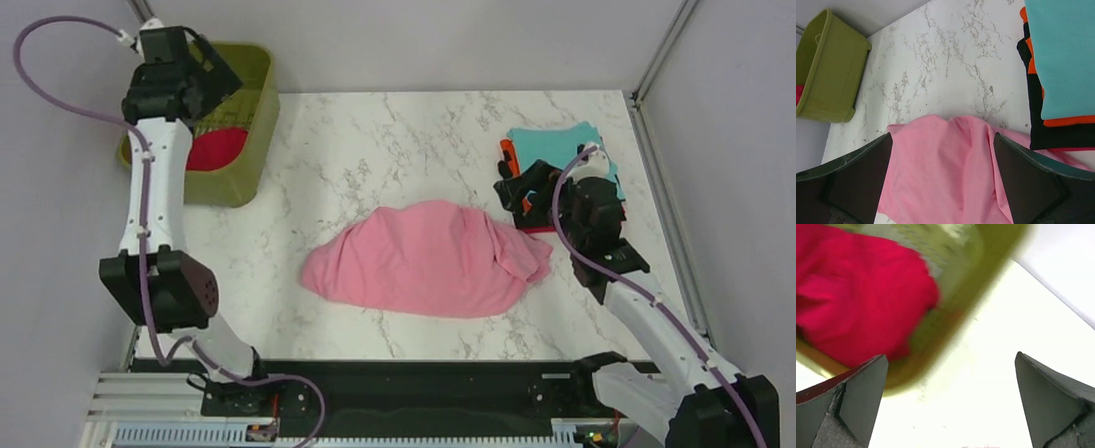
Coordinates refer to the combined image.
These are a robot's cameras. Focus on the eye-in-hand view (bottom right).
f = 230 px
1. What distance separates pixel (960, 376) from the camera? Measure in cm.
46.7
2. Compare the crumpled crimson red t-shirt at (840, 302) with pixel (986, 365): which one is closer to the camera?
crumpled crimson red t-shirt at (840, 302)
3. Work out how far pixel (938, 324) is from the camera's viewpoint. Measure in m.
0.380
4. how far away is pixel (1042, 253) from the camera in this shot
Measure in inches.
18.0
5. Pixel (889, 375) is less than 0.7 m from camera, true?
Yes.
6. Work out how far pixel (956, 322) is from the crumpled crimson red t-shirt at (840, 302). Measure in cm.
16.5
